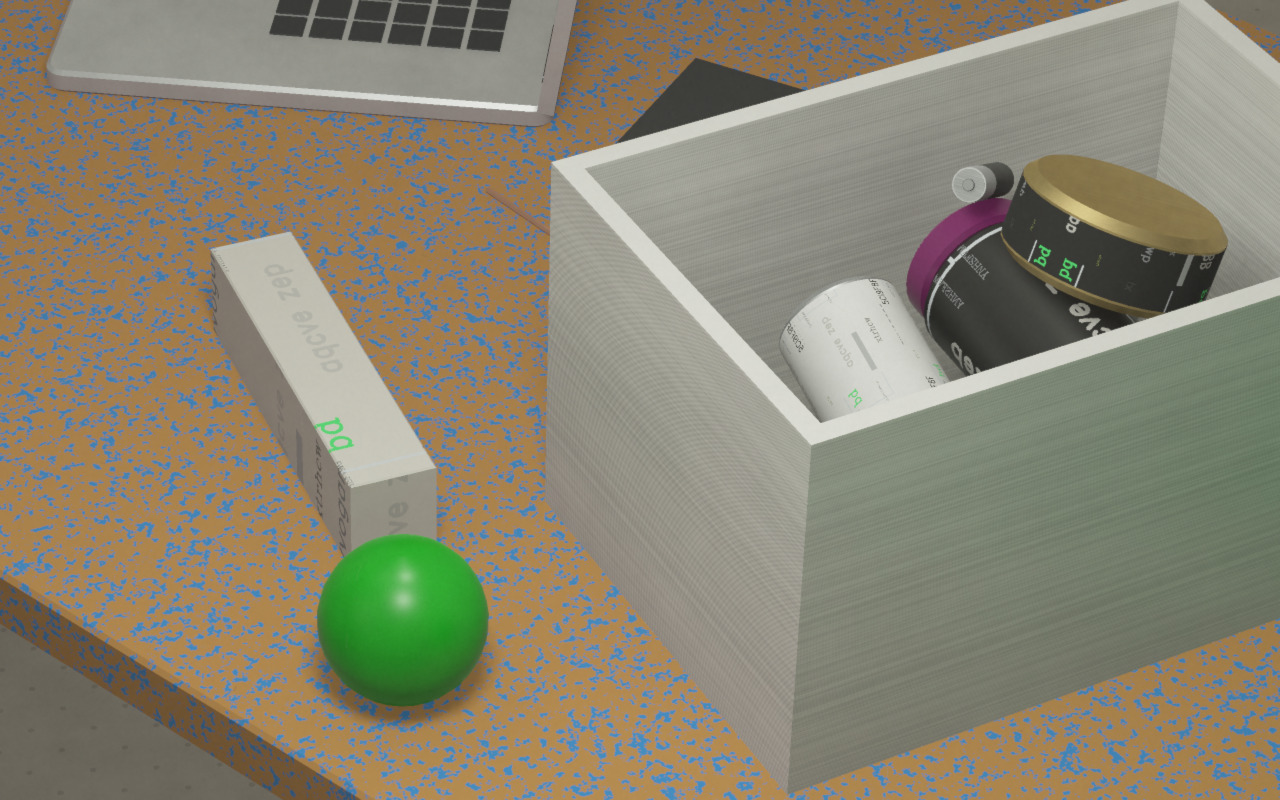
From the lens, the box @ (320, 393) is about 1.69 m away.
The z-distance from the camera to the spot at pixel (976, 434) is 1.51 m.
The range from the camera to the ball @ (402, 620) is 1.56 m.
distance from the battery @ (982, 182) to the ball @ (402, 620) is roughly 0.29 m
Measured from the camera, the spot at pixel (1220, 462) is 1.59 m away.
